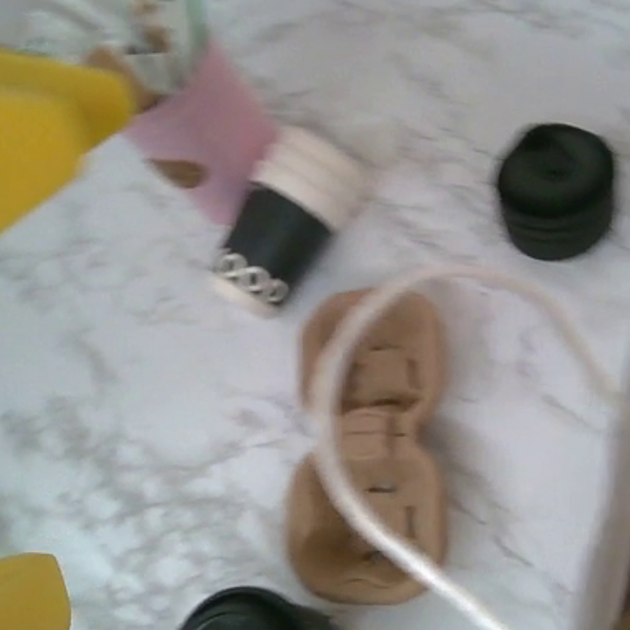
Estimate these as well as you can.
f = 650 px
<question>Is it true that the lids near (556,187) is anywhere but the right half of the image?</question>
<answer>no</answer>
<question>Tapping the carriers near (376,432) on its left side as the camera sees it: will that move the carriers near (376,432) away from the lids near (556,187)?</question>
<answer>no</answer>
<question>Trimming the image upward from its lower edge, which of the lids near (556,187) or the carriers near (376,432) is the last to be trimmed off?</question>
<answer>the lids</answer>
